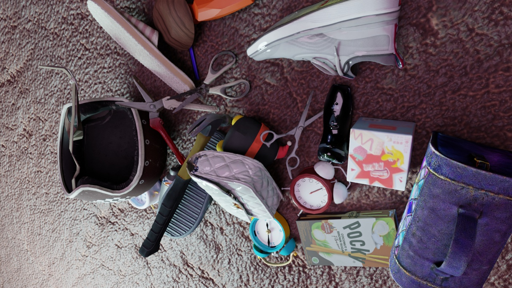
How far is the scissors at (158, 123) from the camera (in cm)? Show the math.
Edges: (116, 102), (217, 110)
Actual size parallel to the image plane ≈ 20.2 cm
Size in pixels = √((217 − 116)² + (110 − 102)²) = 101 px
Focal length ≈ 370 px
Depth = focal length × actual size / size in pixels = 370 × 20.2 / 101 = 74.0 cm
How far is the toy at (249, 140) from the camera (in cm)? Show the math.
Edges: (227, 131), (287, 151)
Actual size parallel to the image plane ≈ 12.1 cm
Size in pixels = √((287 − 227)² + (151 − 131)²) = 63 px
Depth = focal length × actual size / size in pixels = 370 × 12.1 / 63 = 71.1 cm
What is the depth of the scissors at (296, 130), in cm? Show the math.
Edges: (260, 136), (313, 91)
Actual size parallel to the image plane ≈ 12.8 cm
Size in pixels = √((313 − 260)² + (136 − 91)²) = 70 px
Depth = focal length × actual size / size in pixels = 370 × 12.8 / 70 = 67.7 cm
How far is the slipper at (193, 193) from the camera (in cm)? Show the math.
Edges: (223, 132), (172, 238)
Actual size parallel to the image plane ≈ 25.9 cm
Size in pixels = √((223 − 172)² + (238 − 132)²) = 118 px
Depth = focal length × actual size / size in pixels = 370 × 25.9 / 118 = 81.2 cm
